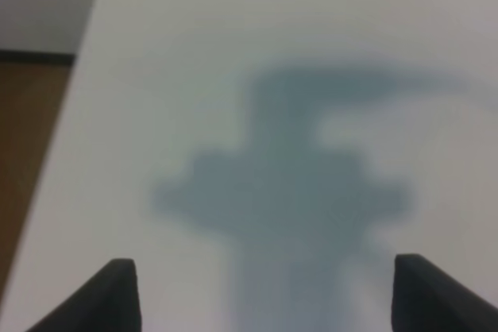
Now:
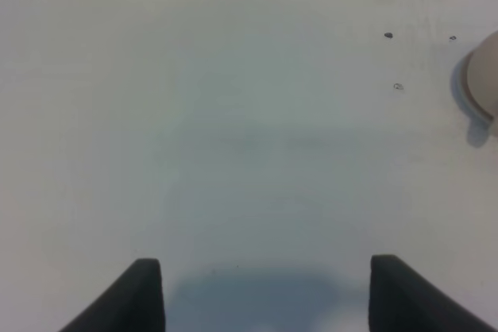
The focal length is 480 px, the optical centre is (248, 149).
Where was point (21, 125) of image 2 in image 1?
[140, 211]
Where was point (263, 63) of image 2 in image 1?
[418, 137]
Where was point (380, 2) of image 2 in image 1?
out of view
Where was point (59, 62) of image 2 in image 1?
[177, 122]
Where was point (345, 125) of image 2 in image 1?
out of view
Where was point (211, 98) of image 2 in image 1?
[350, 189]
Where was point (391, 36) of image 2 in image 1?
out of view
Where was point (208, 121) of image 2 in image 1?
[346, 223]
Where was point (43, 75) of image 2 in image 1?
[159, 140]
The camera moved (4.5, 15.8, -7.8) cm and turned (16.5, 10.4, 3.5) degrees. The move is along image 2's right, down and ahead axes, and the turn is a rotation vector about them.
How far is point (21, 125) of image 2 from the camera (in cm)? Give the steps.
Same point in image 1: (140, 211)
Lens distortion: small
With the camera's turn undone = (140, 211) rotated by (-16.5, -10.4, -3.5) degrees = (38, 382)
Shift in y = 382 - 125 = 257 px
Pixels from centre = 382 - 149 = 233 px
Depth = (focal length * move down - pixels from centre * move ahead) / shift = (480 * 15.8 - 233 * (-7.8)) / 257 = (7584 - (-1817.4)) / 257 = 9401.4 / 257 = 36.6 cm
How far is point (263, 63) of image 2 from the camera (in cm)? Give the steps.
Same point in image 1: (418, 137)
Lens distortion: small
With the camera's turn undone = (418, 137) rotated by (-16.5, -10.4, -3.5) degrees = (331, 268)
Shift in y = 268 - 63 = 205 px
Pixels from centre = 268 - 149 = 119 px
Depth = (focal length * move down - pixels from centre * move ahead) / shift = (480 * 15.8 - 119 * (-7.8)) / 205 = (7584 - (-928.2)) / 205 = 8512.2 / 205 = 41.5 cm
